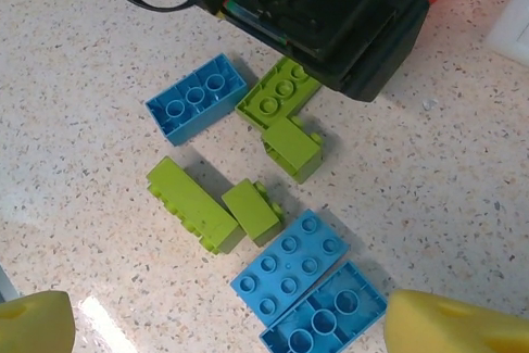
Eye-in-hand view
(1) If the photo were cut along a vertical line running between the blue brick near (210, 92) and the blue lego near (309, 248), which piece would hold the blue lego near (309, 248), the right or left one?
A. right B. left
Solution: A
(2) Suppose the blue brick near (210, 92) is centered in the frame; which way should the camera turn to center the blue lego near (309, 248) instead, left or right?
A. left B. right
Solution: B
